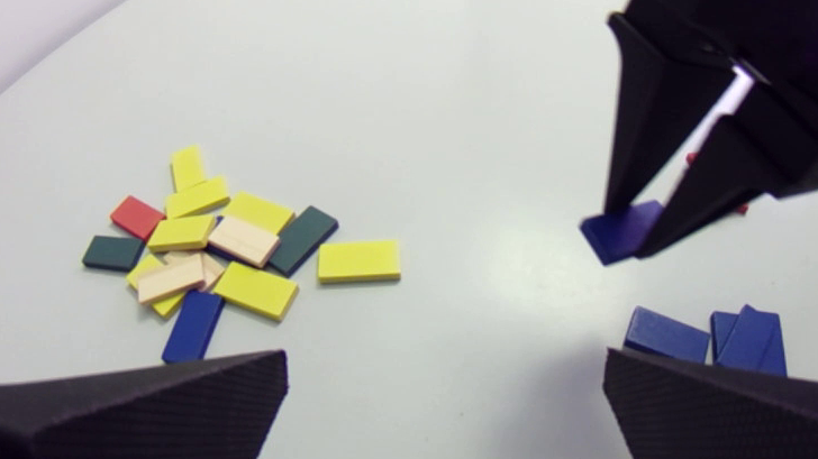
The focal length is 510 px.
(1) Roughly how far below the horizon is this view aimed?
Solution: about 51 degrees
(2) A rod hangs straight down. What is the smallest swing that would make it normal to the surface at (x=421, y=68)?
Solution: about 0 degrees
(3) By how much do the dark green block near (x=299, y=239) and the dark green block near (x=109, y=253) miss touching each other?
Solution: about 87 millimetres
